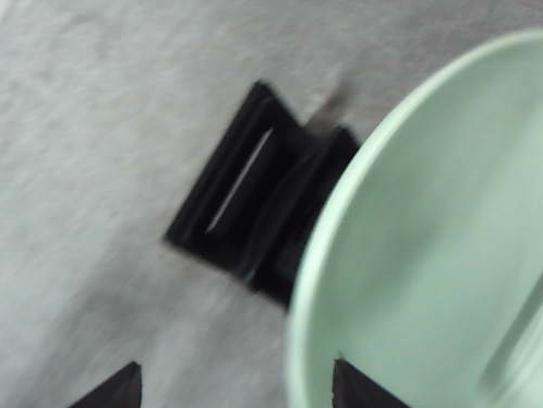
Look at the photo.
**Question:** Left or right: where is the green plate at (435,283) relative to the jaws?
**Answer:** right

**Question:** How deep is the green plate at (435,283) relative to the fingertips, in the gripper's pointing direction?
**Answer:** 9.1 centimetres

